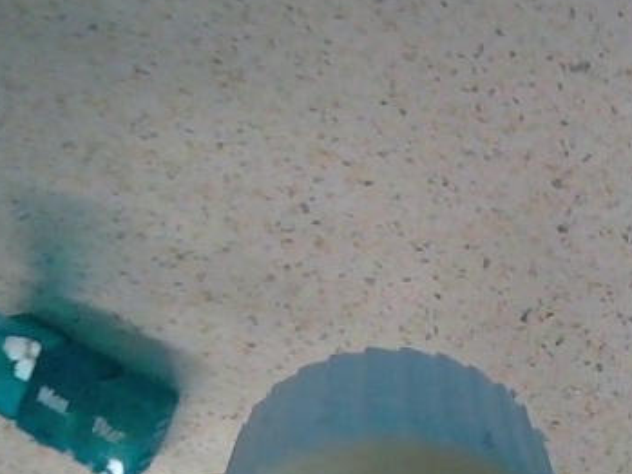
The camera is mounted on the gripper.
* **viewer distance to the surface at <55, 192> (centimetres):** 32.5
* **viewer distance to the surface at <11, 82> (centimetres):** 32.8
* **sensor-to-surface at <551, 380> distance (centimetres):** 26.6
* **measured distance the surface at <11, 82> to the surface at <210, 237> (centimetres):** 11.6
* **depth reading for the surface at <210, 237> (centimetres):** 30.5
* **camera-to-surface at <334, 17> distance (centimetres):** 28.6
